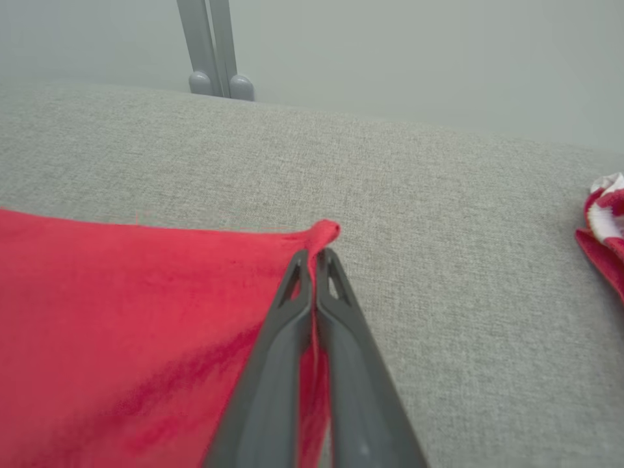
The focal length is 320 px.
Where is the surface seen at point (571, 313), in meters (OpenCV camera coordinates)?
(0.118, 0.036, 0.147)

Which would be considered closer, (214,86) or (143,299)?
(143,299)

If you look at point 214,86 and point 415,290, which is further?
point 214,86

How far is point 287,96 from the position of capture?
0.551 meters

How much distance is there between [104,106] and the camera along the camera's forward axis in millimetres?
227

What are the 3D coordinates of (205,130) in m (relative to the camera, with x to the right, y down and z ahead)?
(-0.073, -0.071, 0.216)

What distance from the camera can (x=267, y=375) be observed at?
63 mm

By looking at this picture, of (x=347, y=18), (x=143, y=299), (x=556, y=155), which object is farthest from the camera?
(x=347, y=18)

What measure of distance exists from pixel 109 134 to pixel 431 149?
0.218 meters

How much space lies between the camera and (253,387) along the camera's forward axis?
0.060 meters

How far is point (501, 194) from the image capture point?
197mm

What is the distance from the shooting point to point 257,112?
0.779ft

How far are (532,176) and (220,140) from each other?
20.8cm

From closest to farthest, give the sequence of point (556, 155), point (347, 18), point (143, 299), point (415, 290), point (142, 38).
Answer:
point (143, 299) → point (415, 290) → point (556, 155) → point (347, 18) → point (142, 38)

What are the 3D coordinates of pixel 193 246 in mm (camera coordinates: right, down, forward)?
(-53, 5, 141)

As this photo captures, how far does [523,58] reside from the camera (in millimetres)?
455

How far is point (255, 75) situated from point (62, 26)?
331 mm

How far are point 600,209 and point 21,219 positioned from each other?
0.287 metres

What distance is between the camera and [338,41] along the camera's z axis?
1.547 ft

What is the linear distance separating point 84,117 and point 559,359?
0.305m

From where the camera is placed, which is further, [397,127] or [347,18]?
[347,18]

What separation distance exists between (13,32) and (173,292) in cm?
71.5

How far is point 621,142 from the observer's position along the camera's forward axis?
52.9 cm
